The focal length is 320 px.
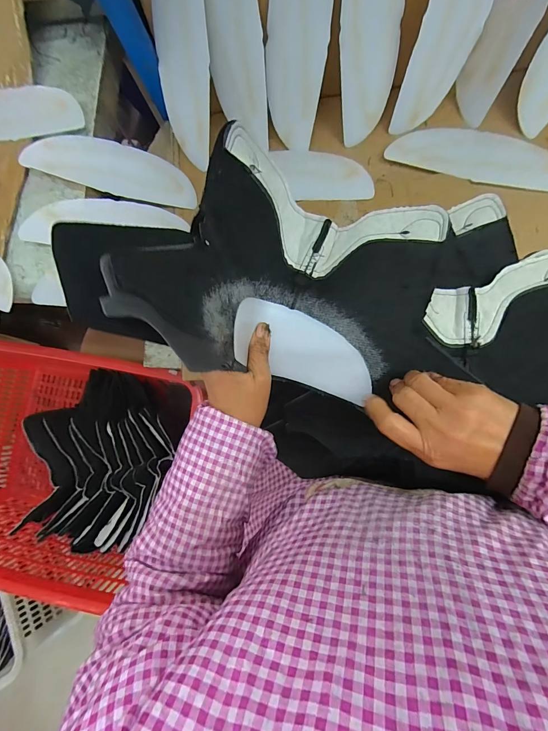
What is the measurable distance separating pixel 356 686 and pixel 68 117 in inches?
25.64

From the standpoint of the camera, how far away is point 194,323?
0.783ft

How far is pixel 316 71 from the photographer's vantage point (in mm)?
392

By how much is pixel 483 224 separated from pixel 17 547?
3.751 feet

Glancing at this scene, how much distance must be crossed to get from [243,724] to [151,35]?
621mm

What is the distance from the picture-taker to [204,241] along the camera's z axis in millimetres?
256

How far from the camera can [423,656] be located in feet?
0.51

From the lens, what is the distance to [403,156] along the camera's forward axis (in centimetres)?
42.5

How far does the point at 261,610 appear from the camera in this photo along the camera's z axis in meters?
0.19

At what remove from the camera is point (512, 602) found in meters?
0.18

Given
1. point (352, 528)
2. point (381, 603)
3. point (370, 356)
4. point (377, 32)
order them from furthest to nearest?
point (377, 32) → point (370, 356) → point (352, 528) → point (381, 603)

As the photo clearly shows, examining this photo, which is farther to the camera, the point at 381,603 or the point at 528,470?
the point at 528,470

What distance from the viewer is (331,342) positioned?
337 mm

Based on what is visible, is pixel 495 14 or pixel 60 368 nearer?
pixel 495 14

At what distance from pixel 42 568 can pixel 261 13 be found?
117.3cm

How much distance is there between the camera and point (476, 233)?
1.148 feet

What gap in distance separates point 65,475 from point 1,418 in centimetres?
31.3

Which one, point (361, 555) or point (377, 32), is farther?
point (377, 32)

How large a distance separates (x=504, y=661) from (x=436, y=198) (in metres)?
0.44

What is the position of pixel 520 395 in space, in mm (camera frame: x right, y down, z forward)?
(236, 29, 311)

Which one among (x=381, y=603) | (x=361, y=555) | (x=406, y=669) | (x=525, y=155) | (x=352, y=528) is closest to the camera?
(x=406, y=669)

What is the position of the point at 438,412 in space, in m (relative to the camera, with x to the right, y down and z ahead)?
(0.132, 0.037, 0.260)

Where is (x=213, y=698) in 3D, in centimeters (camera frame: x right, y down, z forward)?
(-2.8, 15.6, 15.3)
